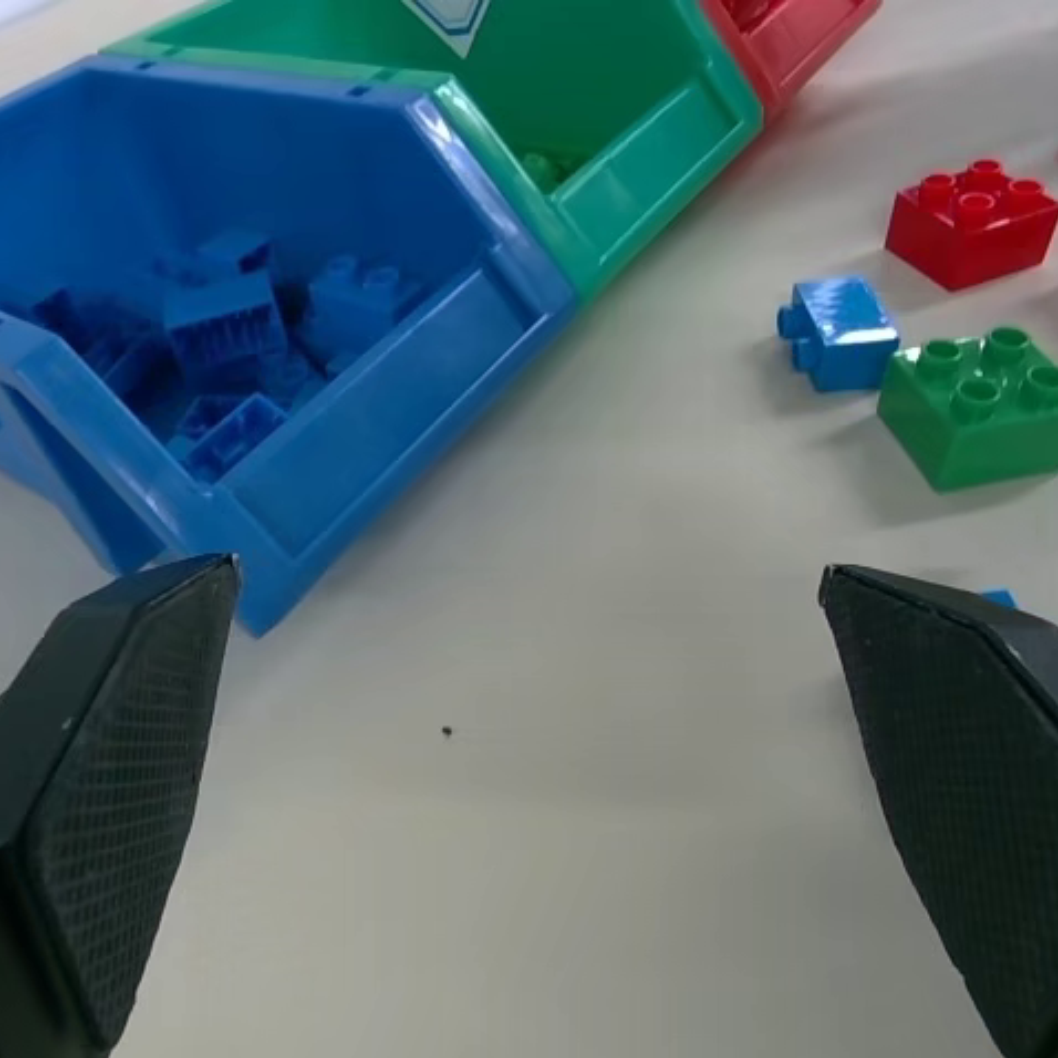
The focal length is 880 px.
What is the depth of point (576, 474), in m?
0.230
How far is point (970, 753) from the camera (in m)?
0.074
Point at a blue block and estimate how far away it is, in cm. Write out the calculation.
Pixel: (839, 330)
Edge pixels: (782, 337), (897, 330)
Apparent span = √((897 − 782)² + (337 − 330)²) = 115 px
True span ≈ 3.1 cm
Depth = focal length × true span ÷ apparent span = 880 × 3.1 ÷ 115 = 23.7 cm
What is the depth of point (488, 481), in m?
0.232
